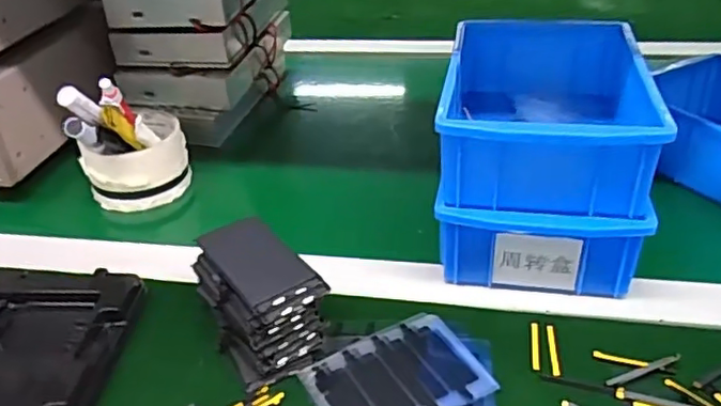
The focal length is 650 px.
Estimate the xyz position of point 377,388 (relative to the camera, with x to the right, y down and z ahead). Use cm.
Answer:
(1.0, 10.7, 37.4)

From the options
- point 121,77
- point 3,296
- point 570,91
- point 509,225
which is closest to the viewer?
point 509,225

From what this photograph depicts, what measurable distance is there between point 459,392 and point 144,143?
0.329 m

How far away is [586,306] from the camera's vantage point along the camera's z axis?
43.0 centimetres

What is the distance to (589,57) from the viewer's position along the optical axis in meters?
0.537

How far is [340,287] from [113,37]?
37.1cm

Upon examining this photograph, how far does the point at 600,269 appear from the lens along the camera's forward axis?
0.420m

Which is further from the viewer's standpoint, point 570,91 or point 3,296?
point 570,91

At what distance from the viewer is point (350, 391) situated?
14.78 inches

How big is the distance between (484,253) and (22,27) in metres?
0.452

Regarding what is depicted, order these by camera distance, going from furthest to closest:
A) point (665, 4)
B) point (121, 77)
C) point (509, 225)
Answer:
point (665, 4), point (121, 77), point (509, 225)

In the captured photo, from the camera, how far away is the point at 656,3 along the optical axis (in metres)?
0.955

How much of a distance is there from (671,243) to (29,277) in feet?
1.886

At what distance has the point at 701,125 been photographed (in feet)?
1.676

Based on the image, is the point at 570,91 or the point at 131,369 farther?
the point at 570,91

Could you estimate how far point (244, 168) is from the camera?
761 millimetres

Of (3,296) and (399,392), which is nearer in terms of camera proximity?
(399,392)

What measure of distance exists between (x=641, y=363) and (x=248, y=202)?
0.484 m

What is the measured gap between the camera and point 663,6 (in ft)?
3.136

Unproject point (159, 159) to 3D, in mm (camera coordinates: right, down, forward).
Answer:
(-169, -37, 549)

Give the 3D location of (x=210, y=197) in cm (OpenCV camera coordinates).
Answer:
(-17.3, -0.7, 75.0)

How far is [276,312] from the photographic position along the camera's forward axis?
373 millimetres

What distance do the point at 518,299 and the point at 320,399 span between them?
6.07 inches
